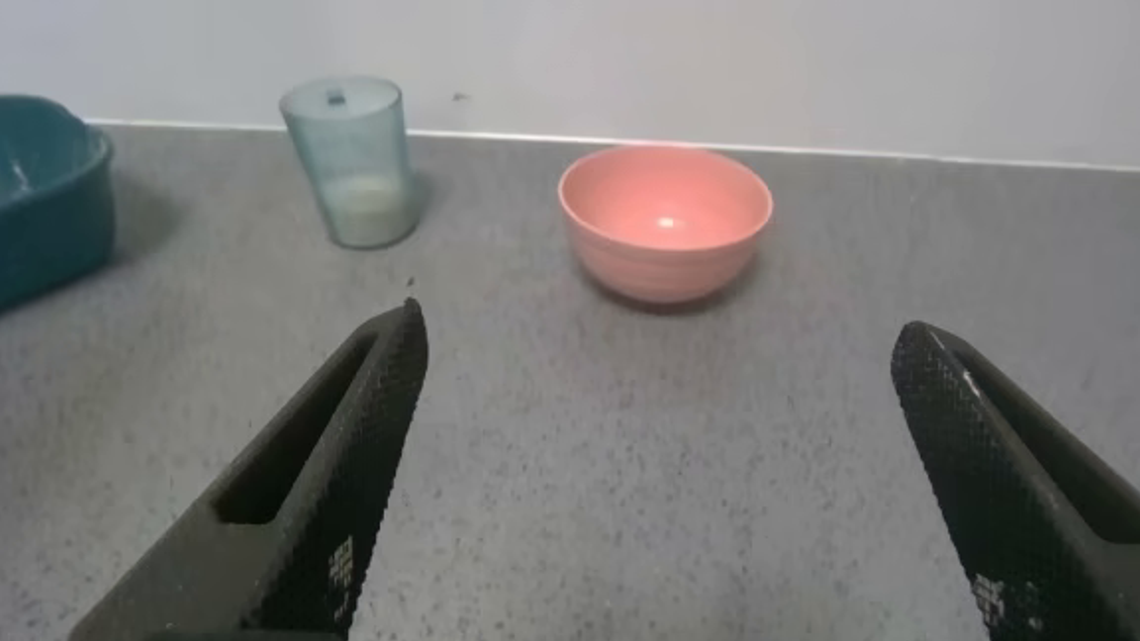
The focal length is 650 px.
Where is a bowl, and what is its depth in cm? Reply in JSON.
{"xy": [665, 220], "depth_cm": 51.4}
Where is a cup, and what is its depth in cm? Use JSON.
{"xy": [349, 161], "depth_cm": 45.3}
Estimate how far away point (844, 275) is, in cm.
50.5
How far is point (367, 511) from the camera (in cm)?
9.4
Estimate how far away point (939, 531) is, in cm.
33.6
